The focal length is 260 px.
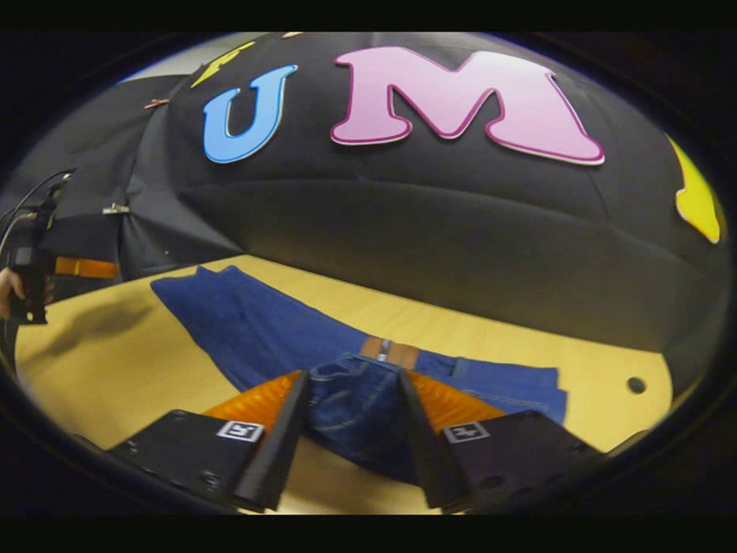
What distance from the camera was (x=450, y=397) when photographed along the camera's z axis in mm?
102

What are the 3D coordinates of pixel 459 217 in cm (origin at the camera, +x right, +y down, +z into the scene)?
(12.0, -8.8, 30.5)

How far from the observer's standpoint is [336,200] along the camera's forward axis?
37.9 centimetres

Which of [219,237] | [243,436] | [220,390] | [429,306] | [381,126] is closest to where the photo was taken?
[243,436]

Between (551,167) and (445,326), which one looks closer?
(551,167)

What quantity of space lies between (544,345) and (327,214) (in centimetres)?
42.2

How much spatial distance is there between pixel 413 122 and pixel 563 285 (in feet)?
1.05

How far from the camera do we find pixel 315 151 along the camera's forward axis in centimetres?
34.6

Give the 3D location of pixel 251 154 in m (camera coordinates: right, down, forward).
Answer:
(-0.229, -0.277, 0.400)

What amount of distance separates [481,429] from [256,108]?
1.885 ft

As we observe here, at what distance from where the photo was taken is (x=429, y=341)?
31.6 centimetres

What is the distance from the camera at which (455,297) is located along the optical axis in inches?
14.88

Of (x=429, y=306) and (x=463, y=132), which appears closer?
(x=463, y=132)

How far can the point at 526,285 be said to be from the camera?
0.30 m

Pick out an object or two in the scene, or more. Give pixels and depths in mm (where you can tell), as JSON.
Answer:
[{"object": "wooden table", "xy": [109, 368]}, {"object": "waist", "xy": [393, 354], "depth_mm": 243}]

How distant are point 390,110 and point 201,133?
517 mm

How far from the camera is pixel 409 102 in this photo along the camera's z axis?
248mm

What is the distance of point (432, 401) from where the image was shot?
100mm
